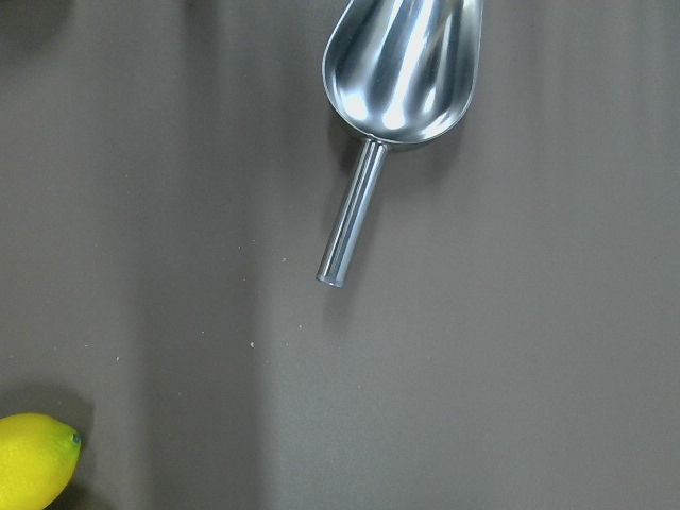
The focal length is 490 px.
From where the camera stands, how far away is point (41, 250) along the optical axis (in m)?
0.36

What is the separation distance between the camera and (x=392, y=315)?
36.4cm

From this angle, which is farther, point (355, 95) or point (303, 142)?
point (303, 142)

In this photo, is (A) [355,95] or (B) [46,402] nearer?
(A) [355,95]

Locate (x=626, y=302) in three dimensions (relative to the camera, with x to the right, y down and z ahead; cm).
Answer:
(21.3, 3.7, 36.7)

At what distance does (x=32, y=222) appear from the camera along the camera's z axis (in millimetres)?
355

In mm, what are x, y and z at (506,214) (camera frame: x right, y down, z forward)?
(121, -29, 362)

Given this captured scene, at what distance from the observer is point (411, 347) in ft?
1.20

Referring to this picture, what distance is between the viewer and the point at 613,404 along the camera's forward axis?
370 millimetres

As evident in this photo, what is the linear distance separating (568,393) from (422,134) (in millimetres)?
223

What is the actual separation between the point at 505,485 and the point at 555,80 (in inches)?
11.96

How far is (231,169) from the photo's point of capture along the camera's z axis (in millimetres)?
357

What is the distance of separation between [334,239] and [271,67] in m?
0.14

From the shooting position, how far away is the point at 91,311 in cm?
35.9

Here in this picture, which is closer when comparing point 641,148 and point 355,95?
point 355,95

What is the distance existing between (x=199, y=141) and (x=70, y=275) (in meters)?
0.14

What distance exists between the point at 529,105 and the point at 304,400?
273 millimetres

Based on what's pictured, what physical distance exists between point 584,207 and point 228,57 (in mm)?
282

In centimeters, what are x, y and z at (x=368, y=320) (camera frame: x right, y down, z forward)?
(2.0, 5.0, 36.3)

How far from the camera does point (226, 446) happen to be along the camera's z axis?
0.36 m

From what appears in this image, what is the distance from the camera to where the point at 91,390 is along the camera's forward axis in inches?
14.23
